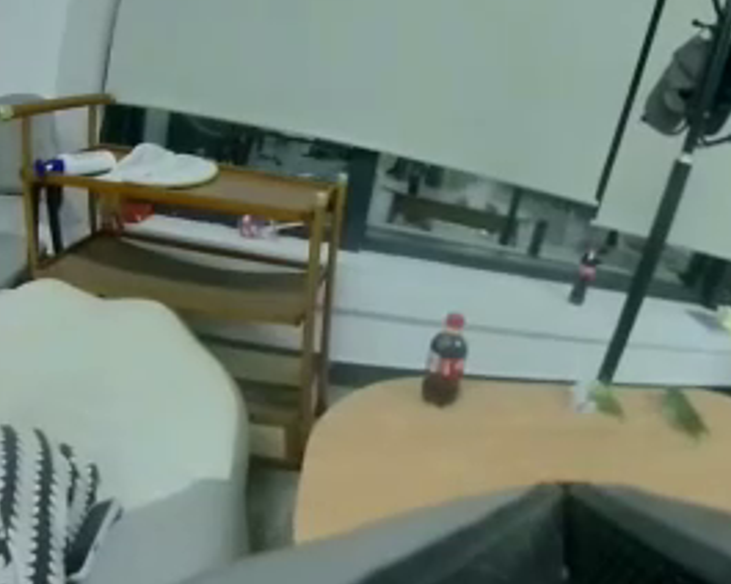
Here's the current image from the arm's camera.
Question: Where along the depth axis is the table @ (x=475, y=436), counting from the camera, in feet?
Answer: 1.9 feet

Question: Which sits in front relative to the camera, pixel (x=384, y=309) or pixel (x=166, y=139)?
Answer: pixel (x=384, y=309)

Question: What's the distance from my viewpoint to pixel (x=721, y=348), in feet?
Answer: 4.0 feet

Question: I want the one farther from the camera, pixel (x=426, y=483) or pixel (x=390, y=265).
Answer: pixel (x=390, y=265)

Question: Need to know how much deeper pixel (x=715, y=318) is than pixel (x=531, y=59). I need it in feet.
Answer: 0.7 feet

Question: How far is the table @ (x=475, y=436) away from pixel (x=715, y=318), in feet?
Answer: 4.9 feet

